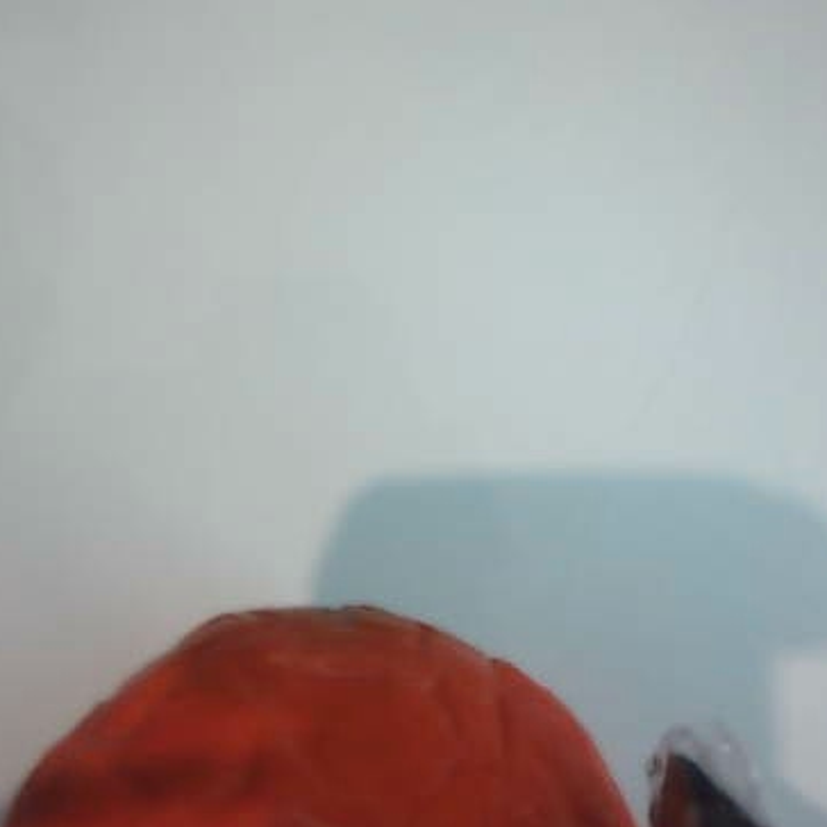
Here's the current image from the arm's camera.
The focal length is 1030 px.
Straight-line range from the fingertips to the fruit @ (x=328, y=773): 6 millimetres.
